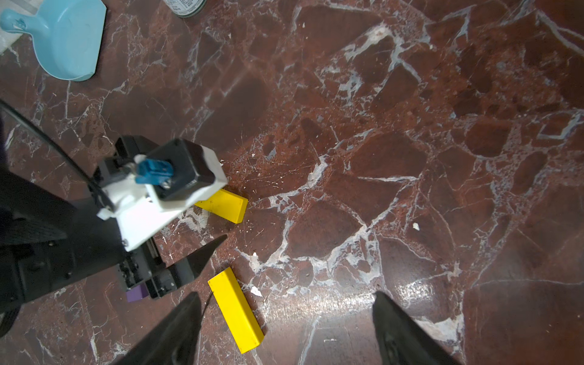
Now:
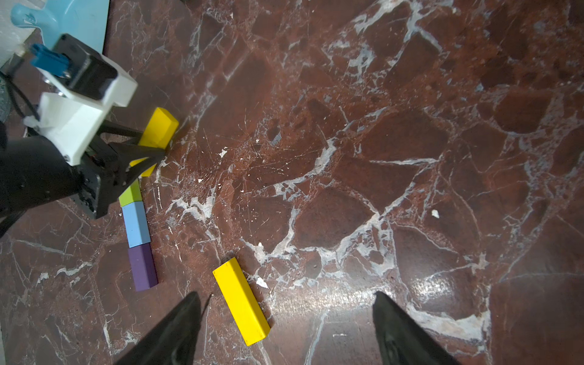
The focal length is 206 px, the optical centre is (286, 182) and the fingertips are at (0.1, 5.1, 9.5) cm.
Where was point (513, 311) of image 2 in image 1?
[483, 313]
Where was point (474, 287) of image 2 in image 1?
[449, 293]
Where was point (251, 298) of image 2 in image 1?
[246, 306]
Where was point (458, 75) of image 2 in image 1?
[435, 104]
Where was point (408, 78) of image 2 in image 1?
[392, 104]
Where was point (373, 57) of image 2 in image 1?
[361, 83]
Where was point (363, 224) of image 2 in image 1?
[351, 236]
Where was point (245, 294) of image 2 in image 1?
[240, 302]
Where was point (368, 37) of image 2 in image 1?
[357, 65]
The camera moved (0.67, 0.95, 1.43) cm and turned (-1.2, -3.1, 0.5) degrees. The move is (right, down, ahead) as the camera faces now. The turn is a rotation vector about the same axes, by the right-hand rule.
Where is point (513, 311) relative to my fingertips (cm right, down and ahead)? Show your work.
Same point in image 1: (483, 313)
Lens distortion: small
With the camera's turn undone = (483, 313) rotated by (1.2, 3.1, -0.5) degrees = (504, 312)
Disparity in x = 504 - 513 = -9 px, too small to triangulate
Estimated depth ≈ 17.3 cm
Right of the camera ≈ 19.2 cm
Down from the camera ≈ 10.1 cm
From the fingertips = (right, down, depth) - fingertips = (19.2, 10.1, 17.3) - (0.1, 5.1, 9.5) = (19.1, 5.0, 7.8) cm
If I closed now, would that point be between the fingertips? no
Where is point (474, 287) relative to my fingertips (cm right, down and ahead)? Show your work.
Same point in image 1: (449, 293)
Lens distortion: small
With the camera's turn undone = (449, 293) rotated by (1.2, 3.1, -0.5) degrees = (467, 291)
Disparity in x = 467 - 474 = -7 px, too small to triangulate
Estimated depth ≈ 18.2 cm
Right of the camera ≈ 16.7 cm
Down from the camera ≈ 8.7 cm
From the fingertips = (right, down, depth) - fingertips = (16.7, 8.7, 18.2) - (0.1, 5.1, 9.5) = (16.6, 3.6, 8.7) cm
If I closed now, would that point be between the fingertips? no
